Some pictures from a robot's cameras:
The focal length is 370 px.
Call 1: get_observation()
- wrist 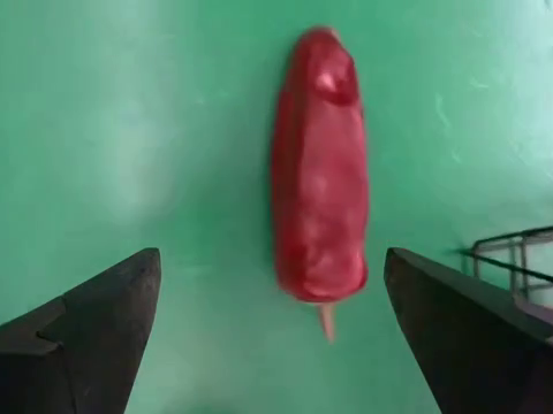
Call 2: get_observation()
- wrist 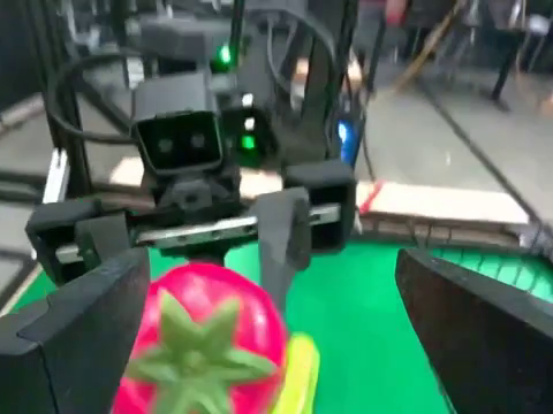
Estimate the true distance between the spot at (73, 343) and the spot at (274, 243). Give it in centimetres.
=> 14.3 cm
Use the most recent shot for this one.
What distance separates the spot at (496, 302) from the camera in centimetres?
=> 7.6 cm
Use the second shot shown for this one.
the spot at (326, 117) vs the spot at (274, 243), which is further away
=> the spot at (326, 117)
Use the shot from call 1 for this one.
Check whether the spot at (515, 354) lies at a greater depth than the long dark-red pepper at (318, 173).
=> nope
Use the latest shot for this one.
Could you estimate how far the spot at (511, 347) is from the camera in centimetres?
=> 7.1 cm
